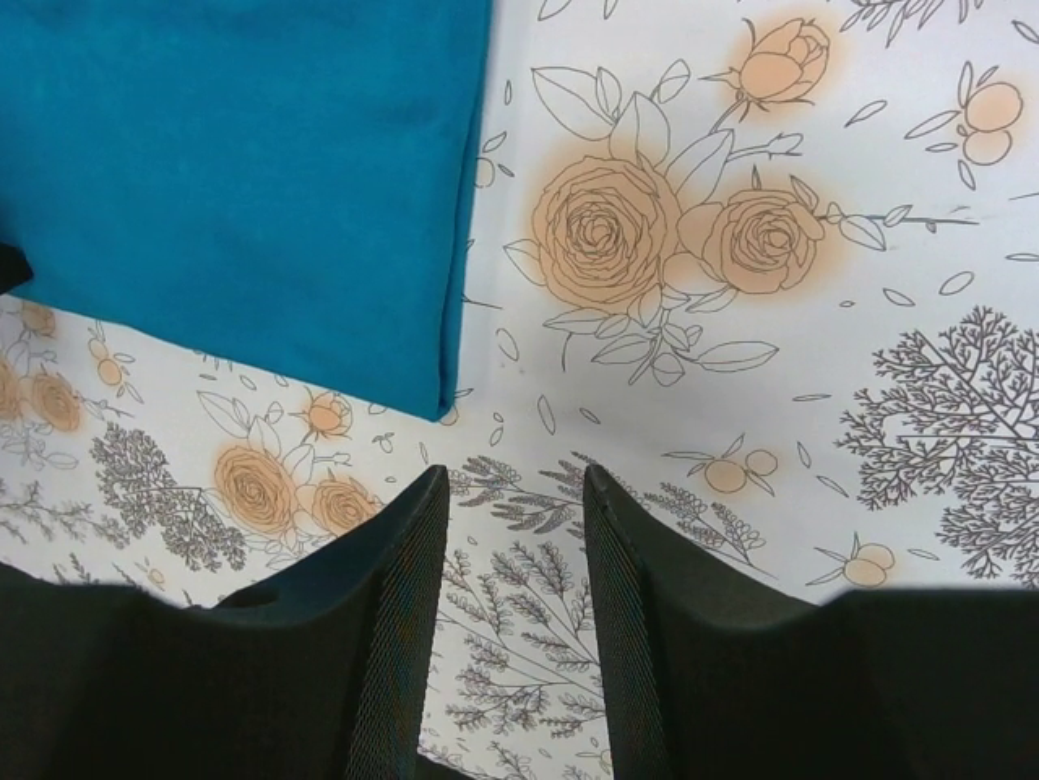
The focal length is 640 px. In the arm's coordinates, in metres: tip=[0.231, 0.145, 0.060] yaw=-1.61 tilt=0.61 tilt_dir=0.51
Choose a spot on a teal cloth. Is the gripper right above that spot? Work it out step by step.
Teal cloth: at (236, 177)
Going straight down, the gripper lands at: (572, 406)
Offset right in the picture ≈ -0.103 m
Offset up in the picture ≈ 0.065 m
Picture right, in the arm's axes = (cos(yaw), sin(yaw)) = (cos(-1.61), sin(-1.61)) = (-0.039, -0.999)
Picture up, in the arm's axes = (-sin(yaw), cos(yaw)) = (0.999, -0.039)
Move = offset right × picture right + offset up × picture up = -0.103 × (-0.039, -0.999) + 0.065 × (0.999, -0.039) = (0.069, 0.100) m
Target = tip + move = (0.231, 0.145) + (0.069, 0.100) = (0.300, 0.245) m
Distance to move = √(0.069² + 0.100²) = 0.121 m
Lined up (within 0.02 m)? 0.121 ≥ 0.02, so no
